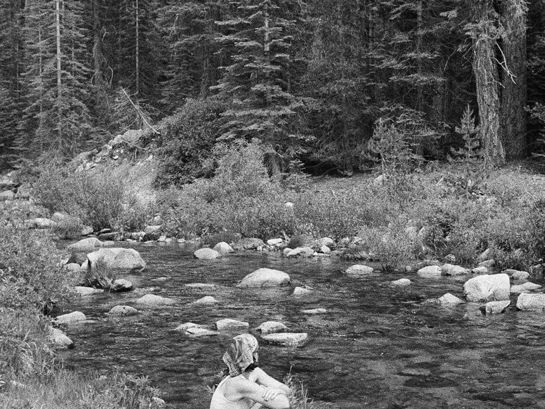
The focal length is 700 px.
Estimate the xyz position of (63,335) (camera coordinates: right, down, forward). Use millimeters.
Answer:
(-2640, 1666, 9175)

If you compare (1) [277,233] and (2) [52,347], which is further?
(1) [277,233]

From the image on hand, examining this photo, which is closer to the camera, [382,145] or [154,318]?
[154,318]

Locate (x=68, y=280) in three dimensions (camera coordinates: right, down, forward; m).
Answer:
(-3.20, 1.20, 11.40)

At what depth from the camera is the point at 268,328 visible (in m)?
9.41

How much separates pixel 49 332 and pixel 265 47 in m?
16.8

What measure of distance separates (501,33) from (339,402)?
16.0 m

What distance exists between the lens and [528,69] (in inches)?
875

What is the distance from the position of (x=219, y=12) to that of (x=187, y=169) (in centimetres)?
687

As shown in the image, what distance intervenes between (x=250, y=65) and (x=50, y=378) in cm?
1814

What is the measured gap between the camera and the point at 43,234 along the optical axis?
11.5 m

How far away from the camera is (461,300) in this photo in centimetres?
1112

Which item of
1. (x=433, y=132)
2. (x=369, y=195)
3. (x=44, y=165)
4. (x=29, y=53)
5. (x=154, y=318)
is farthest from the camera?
(x=29, y=53)

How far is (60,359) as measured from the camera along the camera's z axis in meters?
8.09

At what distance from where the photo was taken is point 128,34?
41476mm

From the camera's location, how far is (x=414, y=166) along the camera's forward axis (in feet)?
70.6

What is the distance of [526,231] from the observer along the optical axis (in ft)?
44.7

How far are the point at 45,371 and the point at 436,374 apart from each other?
4.07m

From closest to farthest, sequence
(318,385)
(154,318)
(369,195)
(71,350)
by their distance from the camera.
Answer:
(318,385) < (71,350) < (154,318) < (369,195)

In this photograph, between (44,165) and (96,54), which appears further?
(96,54)

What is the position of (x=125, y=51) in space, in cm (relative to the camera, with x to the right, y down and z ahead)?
(-850, -890, 4159)

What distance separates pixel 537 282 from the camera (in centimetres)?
1239

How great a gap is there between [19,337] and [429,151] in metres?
18.2
